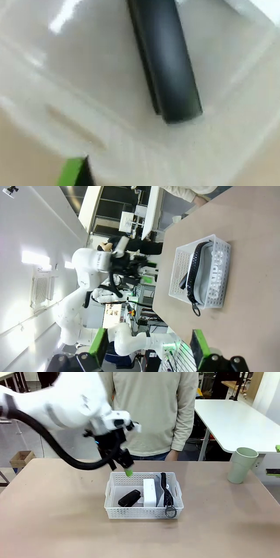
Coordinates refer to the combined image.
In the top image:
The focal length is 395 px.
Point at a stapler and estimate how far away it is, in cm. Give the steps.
Pixel: (161, 43)
Endpoints: (139, 50), (184, 38)
Size in the image = sqrt((184 - 139)^2 + (50 - 38)^2) = 47 px
Physical size ≈ 3.2 cm
Depth = focal length * physical size / size in the image = 395 * 3.2 / 47 = 26.9 cm
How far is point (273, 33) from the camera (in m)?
0.325
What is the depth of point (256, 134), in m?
0.267
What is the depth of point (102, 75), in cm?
30.6
